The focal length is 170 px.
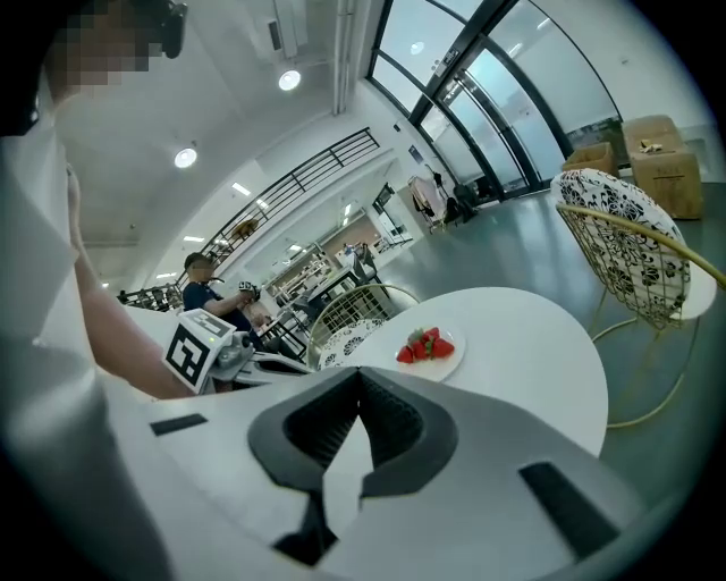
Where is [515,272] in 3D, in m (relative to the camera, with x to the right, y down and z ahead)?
(1.467, -0.124, 1.318)

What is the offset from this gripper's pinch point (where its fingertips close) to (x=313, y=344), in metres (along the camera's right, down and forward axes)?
(-0.216, 0.216, 0.642)

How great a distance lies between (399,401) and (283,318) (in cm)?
310.2

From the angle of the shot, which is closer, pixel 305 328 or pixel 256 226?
pixel 305 328

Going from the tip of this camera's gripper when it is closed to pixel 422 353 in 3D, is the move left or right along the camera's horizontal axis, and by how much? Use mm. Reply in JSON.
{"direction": "right", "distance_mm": 111}

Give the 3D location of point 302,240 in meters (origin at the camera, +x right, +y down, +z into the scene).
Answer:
(-1.756, -1.345, 4.778)

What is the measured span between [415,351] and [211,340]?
298mm

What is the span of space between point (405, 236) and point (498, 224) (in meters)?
2.927

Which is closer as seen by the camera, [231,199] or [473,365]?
[473,365]

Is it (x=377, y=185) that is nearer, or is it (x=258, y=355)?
(x=258, y=355)

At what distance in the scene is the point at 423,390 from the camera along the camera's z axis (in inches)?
2.75

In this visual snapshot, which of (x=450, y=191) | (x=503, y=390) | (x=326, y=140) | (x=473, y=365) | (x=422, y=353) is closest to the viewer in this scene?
(x=503, y=390)

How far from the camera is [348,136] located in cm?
391.4

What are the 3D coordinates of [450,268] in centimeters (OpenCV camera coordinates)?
(123.6, -24.5, 223.1)

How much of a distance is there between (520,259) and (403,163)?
4082 millimetres

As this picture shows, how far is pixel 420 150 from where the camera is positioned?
10.737ft

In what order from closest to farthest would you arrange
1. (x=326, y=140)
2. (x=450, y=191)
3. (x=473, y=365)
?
(x=473, y=365), (x=450, y=191), (x=326, y=140)

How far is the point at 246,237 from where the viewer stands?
409.9cm

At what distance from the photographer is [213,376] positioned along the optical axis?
13.5 cm

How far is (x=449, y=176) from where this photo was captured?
3.399 meters

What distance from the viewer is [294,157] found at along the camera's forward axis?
392.0 cm

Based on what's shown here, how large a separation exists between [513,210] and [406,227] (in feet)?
9.455

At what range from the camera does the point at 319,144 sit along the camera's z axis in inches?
155.51

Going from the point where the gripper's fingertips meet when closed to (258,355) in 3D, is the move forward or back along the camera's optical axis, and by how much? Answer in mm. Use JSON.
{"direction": "forward", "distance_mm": 108}

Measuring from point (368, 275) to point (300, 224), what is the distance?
10.836 feet

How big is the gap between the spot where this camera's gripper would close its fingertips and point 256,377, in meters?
0.136

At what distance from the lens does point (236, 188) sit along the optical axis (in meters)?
3.815
